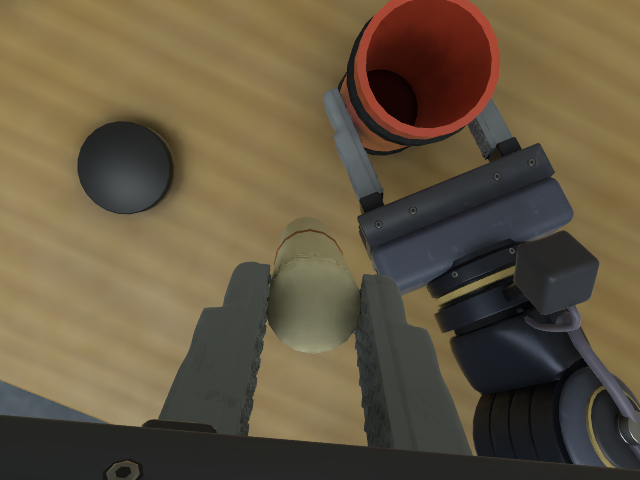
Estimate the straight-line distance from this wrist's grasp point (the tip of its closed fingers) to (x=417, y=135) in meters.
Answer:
0.123

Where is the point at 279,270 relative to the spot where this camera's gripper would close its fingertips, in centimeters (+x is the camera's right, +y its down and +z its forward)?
(-1.0, -0.8, -0.5)

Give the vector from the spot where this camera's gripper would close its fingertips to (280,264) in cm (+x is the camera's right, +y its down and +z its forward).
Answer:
(-1.1, -1.0, 0.5)

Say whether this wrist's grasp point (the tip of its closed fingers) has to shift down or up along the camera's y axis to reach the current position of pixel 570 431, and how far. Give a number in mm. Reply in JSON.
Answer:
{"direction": "down", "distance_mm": 72}

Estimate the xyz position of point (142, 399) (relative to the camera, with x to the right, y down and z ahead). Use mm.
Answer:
(-148, 133, 441)

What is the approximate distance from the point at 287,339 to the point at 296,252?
0.030 metres

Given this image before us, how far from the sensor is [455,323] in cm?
28.5

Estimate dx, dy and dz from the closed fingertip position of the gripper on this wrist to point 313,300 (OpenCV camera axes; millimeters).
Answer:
(0, 0, -11)

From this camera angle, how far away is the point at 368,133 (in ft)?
1.042

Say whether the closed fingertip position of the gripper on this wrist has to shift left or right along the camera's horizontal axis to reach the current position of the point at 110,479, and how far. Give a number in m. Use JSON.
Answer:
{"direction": "left", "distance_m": 0.023}

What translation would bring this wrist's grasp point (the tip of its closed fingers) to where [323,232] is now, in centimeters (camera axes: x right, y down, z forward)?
(0.3, -2.1, 5.4)

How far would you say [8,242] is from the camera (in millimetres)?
423

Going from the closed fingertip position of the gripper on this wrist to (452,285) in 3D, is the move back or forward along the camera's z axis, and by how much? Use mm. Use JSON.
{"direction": "forward", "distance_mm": 124}

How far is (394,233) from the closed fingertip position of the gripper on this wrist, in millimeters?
141

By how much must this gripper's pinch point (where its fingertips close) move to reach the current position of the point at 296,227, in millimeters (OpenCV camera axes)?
(-9, -23, 75)

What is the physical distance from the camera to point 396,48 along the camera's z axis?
34.3 centimetres

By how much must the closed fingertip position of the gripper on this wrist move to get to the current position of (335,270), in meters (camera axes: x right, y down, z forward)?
(0.006, -0.009, -0.012)

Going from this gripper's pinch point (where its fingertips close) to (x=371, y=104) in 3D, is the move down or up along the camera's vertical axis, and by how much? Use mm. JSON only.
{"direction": "up", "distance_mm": 82}

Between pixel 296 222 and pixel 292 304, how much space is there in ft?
0.363
